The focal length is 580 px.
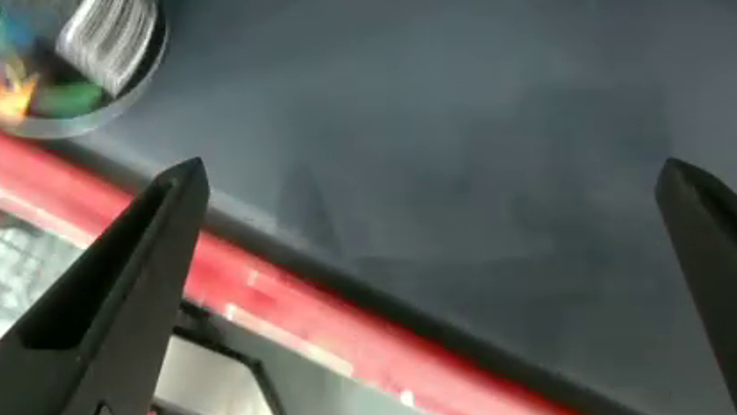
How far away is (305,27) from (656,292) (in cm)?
13.7

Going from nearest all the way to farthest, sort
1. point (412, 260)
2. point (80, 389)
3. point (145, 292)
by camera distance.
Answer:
point (80, 389) < point (145, 292) < point (412, 260)

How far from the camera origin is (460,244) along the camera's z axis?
0.583 ft

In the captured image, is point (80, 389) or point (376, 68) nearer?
point (80, 389)

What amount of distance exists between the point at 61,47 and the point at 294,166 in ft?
0.226

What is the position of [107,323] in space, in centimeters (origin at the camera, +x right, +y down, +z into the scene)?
(-3.6, 1.6, 8.2)

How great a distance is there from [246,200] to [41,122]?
6.3 cm

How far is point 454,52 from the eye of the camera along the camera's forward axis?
0.188 metres

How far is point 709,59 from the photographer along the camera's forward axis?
0.191 m

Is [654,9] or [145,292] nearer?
[145,292]

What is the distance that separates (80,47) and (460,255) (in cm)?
11.7

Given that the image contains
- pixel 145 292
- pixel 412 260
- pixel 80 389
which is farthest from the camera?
pixel 412 260

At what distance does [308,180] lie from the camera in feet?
0.588

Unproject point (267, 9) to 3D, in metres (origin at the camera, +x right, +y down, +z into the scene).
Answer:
(-0.032, -0.063, 0.188)

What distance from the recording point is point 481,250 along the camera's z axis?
0.178 meters

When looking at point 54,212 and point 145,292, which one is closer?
point 145,292

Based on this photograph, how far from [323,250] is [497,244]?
0.173 feet

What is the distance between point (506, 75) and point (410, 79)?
31 mm

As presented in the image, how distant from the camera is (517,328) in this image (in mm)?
174

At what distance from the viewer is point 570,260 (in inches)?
7.01

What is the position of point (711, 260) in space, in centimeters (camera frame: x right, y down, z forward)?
(6.1, 0.9, 10.2)

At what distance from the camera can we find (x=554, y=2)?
19.2 cm

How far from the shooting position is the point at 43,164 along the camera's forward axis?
0.180m
